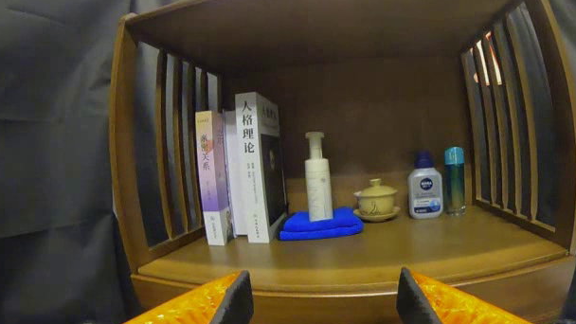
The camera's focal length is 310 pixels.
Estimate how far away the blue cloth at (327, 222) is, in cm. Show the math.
Actual size ≈ 12.7 cm
Opposite edges: (281, 228), (360, 219)
Apparent size = √((360 - 281)² + (228 - 219)²) = 80 px
Depth = focal length · actual size / apparent size = 310 · 12.7 / 80 = 49.2 cm
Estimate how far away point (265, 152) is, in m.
0.500
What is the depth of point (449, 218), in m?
0.519
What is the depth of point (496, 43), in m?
0.423
